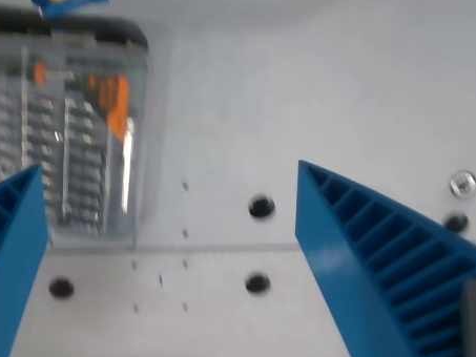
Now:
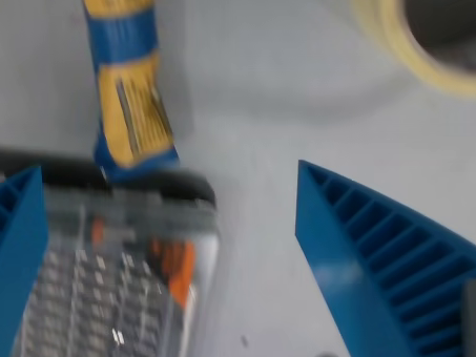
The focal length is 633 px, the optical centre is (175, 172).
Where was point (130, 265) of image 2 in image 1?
[72, 105]
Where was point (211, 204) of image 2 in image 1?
[143, 46]
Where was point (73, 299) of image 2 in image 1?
[22, 141]
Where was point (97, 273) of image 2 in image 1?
[43, 115]
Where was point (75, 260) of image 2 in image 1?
[21, 102]
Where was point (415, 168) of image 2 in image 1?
[324, 6]
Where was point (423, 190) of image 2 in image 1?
[333, 28]
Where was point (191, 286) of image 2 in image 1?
[128, 119]
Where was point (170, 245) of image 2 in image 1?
[105, 79]
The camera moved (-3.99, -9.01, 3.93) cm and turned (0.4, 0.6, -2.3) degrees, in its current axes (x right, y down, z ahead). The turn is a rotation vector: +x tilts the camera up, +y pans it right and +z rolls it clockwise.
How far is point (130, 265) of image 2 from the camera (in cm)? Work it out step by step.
Match in image 1: (72, 105)
Lens distortion: small
Corrected for the turn = (72, 105) rotated by (-0.4, -0.6, 2.3) degrees = (68, 105)
Shift in y = 105 - 265 = -160 px
Pixels from centre = 105 - 172 = -67 px
Depth = (focal length * move down - pixels from centre * move ahead) / shift = (633 * (-9.01) - (-67) * 3.93) / (-160) = (-5703.33 - (-263.31)) / (-160) = -5440.02 / (-160) = 34.0 cm
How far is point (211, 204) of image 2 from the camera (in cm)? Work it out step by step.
Match in image 1: (143, 46)
Lens distortion: small
Corrected for the turn = (143, 46) rotated by (-0.4, -0.6, 2.3) degrees = (141, 49)
Shift in y = 49 - 204 = -155 px
Pixels from centre = 49 - 172 = -123 px
Depth = (focal length * move down - pixels from centre * move ahead) / shift = (633 * (-9.01) - (-123) * 3.93) / (-155) = (-5703.33 - (-483.39)) / (-155) = -5219.94 / (-155) = 33.7 cm
